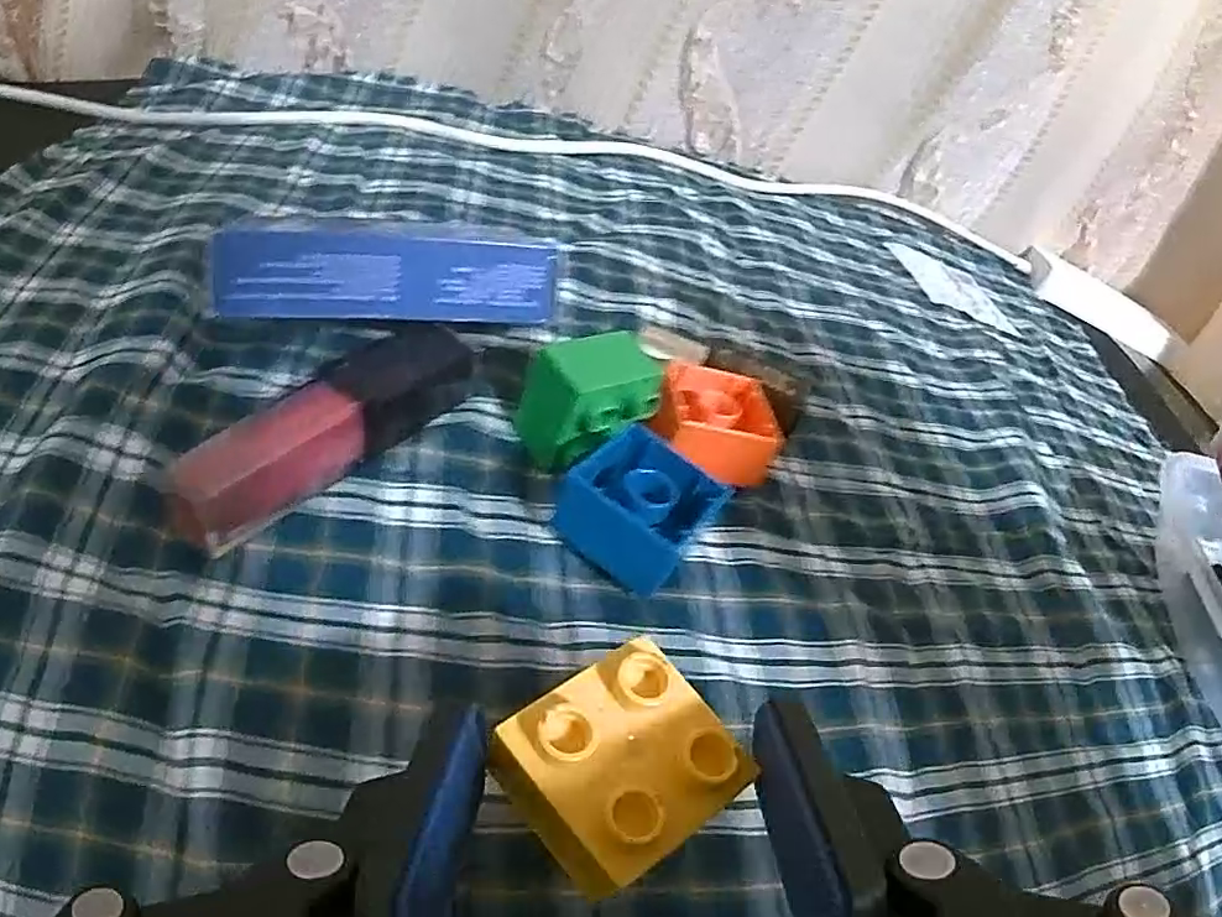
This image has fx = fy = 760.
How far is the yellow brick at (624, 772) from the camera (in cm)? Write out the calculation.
Real span ≈ 3.1 cm
Opposite edges: (556, 685), (682, 846)
Span in the image = √((682 - 556)² + (846 - 685)²) = 204 px
Distance from the camera = focal length × real span / span in the image = 760 × 3.1 / 204 = 11.5 cm
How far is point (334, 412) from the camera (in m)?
0.173
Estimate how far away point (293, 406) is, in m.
0.171
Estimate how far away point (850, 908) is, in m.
0.069
